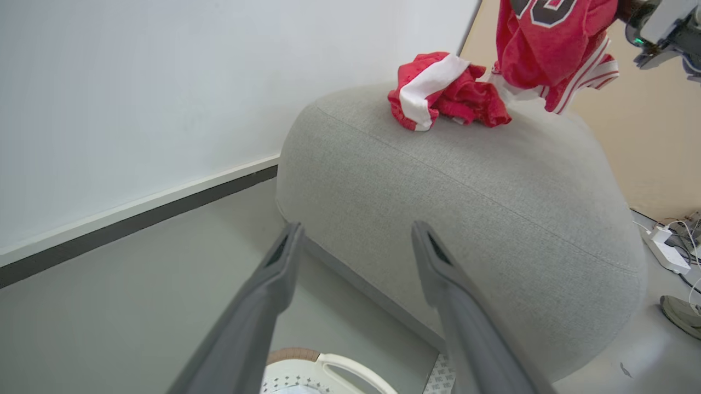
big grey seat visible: Yep.
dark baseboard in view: Yep.
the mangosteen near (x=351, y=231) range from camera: Not in the image.
